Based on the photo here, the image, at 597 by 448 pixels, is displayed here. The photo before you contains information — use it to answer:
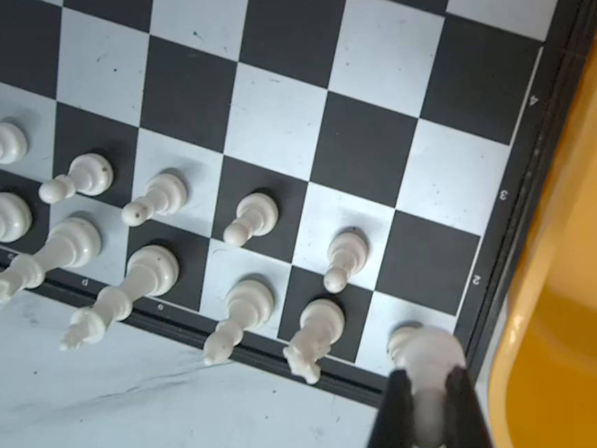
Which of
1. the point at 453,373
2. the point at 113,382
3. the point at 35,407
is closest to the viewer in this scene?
the point at 453,373

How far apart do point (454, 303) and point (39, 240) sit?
0.181 m

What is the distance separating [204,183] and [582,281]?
16.1 centimetres

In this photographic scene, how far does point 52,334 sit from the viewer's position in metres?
0.295

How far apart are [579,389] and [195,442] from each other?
199 millimetres

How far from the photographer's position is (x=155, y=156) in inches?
8.19

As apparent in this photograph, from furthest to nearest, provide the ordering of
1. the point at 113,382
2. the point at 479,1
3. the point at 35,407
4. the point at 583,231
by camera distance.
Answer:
the point at 35,407, the point at 113,382, the point at 583,231, the point at 479,1

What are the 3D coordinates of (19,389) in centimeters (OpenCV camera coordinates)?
(-14.1, 7.7, 31.9)

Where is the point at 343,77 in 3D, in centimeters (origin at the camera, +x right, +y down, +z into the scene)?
(1.6, -5.0, 16.8)

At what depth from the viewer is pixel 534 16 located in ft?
0.448

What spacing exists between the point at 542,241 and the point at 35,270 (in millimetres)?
184

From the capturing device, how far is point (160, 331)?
0.239 metres

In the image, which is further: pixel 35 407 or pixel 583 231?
pixel 35 407

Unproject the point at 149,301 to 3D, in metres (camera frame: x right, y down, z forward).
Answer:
(-0.060, 0.028, 0.238)

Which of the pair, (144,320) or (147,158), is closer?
(147,158)

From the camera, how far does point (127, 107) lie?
204 mm

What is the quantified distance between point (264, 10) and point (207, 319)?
0.128m

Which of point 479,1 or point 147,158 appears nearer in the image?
point 479,1

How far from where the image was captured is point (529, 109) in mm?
149

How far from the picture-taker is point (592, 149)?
4.19 inches

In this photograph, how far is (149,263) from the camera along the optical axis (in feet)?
0.715

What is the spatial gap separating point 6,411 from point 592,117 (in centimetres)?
33.7

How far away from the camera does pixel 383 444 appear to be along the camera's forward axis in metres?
0.078
